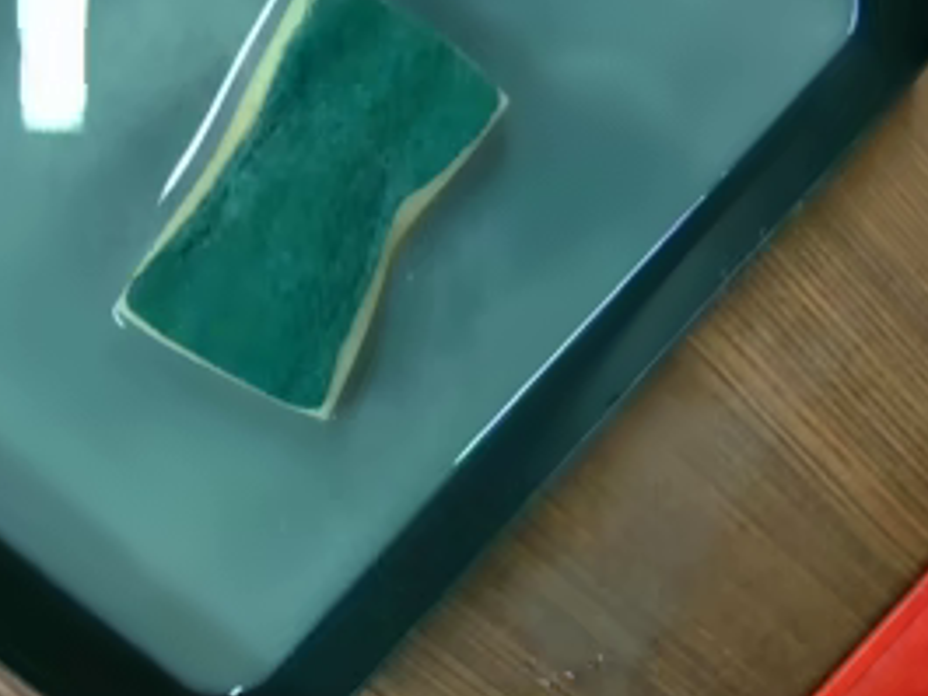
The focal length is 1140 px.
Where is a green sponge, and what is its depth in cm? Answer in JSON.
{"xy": [369, 106], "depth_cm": 24.9}
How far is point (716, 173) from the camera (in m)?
0.294
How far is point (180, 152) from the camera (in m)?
0.271
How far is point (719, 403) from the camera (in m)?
0.305
